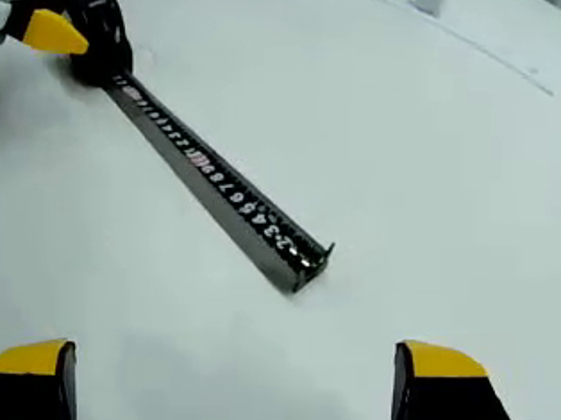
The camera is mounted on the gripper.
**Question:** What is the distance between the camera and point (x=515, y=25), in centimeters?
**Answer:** 42.2 cm

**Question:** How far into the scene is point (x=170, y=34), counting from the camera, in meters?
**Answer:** 0.334 m

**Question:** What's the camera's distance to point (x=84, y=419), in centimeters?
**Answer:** 13.7 cm

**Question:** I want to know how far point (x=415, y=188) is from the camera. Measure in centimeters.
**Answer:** 23.3 cm

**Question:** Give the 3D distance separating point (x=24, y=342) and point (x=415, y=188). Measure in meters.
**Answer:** 0.243 m

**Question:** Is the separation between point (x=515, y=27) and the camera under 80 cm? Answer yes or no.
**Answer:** Yes

